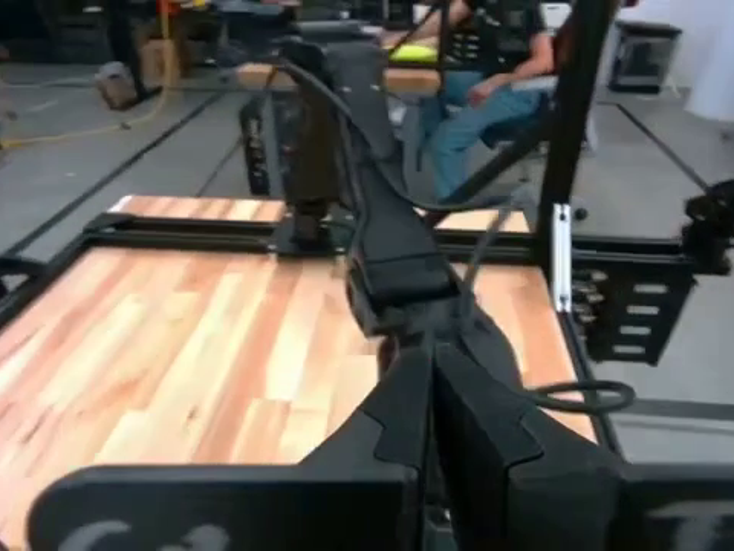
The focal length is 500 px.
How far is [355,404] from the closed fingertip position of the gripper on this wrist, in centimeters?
44.9

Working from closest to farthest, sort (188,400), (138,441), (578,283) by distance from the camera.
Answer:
(138,441) → (188,400) → (578,283)

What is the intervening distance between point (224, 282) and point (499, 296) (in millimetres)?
401

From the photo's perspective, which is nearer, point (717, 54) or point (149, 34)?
point (717, 54)

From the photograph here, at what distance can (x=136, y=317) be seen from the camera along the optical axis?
26.38 inches

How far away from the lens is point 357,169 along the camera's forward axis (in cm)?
38.4

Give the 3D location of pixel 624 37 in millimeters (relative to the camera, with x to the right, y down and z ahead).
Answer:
(2478, -2288, 4673)

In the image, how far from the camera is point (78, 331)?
646 mm

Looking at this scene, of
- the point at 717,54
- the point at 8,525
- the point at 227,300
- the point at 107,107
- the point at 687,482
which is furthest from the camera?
the point at 107,107

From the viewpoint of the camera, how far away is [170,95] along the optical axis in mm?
4804

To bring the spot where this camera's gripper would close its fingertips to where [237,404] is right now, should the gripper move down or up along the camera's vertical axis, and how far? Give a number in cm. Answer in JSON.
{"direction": "down", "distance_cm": 12.1}

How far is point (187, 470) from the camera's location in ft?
0.12

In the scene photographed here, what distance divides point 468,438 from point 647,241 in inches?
33.16

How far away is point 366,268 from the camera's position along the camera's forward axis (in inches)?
13.95

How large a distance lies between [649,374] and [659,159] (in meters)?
2.39

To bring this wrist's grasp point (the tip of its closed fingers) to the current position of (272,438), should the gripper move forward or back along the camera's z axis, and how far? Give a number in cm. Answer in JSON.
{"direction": "forward", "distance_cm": 39.6}

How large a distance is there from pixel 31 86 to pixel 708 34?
6365mm

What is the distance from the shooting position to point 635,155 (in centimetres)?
353.9

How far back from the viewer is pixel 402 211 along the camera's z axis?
378 millimetres

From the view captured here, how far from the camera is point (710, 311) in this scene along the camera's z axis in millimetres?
2010

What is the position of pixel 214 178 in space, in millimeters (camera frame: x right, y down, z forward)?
(-964, -616, 3174)

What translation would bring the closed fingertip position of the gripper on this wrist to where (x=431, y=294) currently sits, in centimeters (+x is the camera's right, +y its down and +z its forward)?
(3.4, -0.6, 24.6)

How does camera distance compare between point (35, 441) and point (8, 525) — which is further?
point (35, 441)

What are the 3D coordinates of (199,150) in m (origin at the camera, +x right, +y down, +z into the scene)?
(-1.203, -0.896, 3.596)

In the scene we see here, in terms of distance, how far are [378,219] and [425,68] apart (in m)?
1.82

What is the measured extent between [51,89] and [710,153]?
19.237ft

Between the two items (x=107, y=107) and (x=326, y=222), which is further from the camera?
(x=107, y=107)
